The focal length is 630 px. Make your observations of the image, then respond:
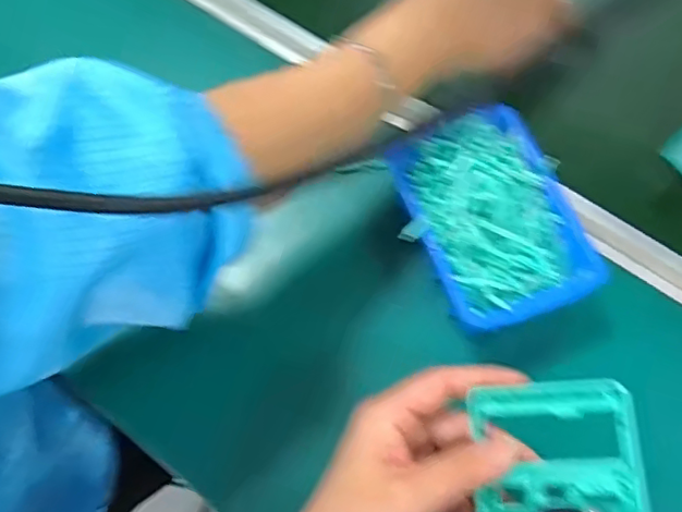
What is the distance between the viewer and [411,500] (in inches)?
11.84

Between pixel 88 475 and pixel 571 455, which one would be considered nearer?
pixel 571 455

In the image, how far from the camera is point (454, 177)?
0.415 meters

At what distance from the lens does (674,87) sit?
0.536 meters

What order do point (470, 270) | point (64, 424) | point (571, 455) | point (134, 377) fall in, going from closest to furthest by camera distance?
1. point (571, 455)
2. point (470, 270)
3. point (134, 377)
4. point (64, 424)

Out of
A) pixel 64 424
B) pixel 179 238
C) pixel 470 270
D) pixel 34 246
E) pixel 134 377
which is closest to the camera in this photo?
pixel 34 246

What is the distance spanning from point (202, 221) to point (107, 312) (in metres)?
0.060

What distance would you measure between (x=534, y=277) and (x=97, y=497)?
0.411 m

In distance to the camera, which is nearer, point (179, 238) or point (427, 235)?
point (179, 238)

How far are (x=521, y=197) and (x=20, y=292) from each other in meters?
0.298

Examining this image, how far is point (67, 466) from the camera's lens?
1.695 feet

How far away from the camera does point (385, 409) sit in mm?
332

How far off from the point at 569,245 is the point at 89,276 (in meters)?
0.293

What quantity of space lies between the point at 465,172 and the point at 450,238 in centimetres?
4.7

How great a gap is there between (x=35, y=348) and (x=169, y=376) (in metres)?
0.173

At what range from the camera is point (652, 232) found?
50.6 cm

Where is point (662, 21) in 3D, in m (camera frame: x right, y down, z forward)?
(0.279, -0.204, 0.551)

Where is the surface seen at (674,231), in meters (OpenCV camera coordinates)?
(0.261, -0.019, 0.497)

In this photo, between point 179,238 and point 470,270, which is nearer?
point 179,238

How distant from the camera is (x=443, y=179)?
0.417m

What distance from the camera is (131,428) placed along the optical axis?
43.8 centimetres

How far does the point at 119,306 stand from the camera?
29.5cm

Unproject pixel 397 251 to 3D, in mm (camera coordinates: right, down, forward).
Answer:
(39, -3, 445)
